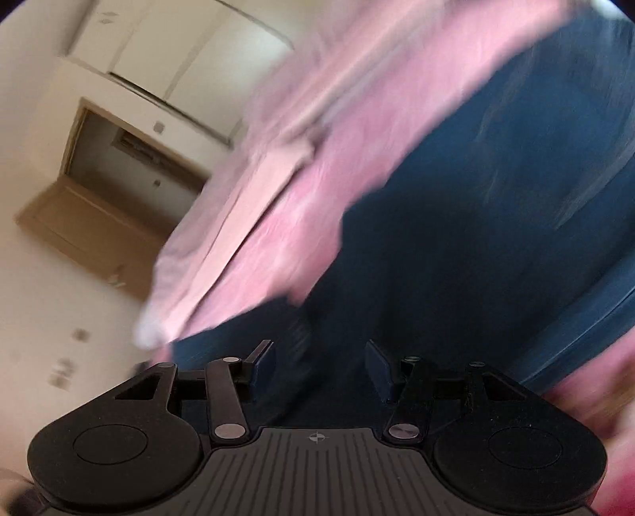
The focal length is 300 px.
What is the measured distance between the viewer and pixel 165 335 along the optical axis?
2.771ft

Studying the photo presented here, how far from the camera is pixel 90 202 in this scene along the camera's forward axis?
1856mm

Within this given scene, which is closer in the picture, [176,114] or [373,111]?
[373,111]

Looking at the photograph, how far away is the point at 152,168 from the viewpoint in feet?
6.96

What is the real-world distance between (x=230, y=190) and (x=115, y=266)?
168.6cm

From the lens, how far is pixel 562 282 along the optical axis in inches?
4.60

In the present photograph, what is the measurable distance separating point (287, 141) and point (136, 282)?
1.79 m

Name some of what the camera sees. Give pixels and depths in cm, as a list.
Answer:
- dark denim (476,218): 18.1 cm
- open door (119,167): 206.3 cm

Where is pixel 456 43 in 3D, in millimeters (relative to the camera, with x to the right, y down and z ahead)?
(257, -435, 382)

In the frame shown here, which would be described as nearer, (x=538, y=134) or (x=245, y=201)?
(x=538, y=134)

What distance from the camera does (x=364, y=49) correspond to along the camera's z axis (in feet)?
1.67

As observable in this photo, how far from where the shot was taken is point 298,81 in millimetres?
582

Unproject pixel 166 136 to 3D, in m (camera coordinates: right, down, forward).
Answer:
(-0.970, -0.890, 1.572)

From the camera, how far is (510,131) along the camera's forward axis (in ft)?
0.55

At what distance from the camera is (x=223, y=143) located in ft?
5.58

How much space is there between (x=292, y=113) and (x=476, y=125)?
0.51 m

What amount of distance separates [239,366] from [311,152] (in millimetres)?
614

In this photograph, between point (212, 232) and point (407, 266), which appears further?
point (212, 232)
